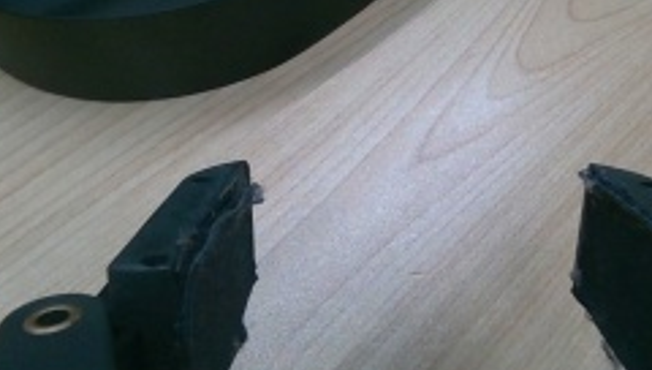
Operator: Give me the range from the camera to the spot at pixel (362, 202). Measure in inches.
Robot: 5.9 inches.
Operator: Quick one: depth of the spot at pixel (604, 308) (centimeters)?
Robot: 9.0 centimeters.
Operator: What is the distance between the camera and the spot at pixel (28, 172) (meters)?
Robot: 0.166 meters.
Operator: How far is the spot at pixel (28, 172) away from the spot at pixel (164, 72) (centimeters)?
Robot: 4.6 centimeters.
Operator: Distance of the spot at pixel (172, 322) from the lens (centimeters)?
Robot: 7.1 centimeters.
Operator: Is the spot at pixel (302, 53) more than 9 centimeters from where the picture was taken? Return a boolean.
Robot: True
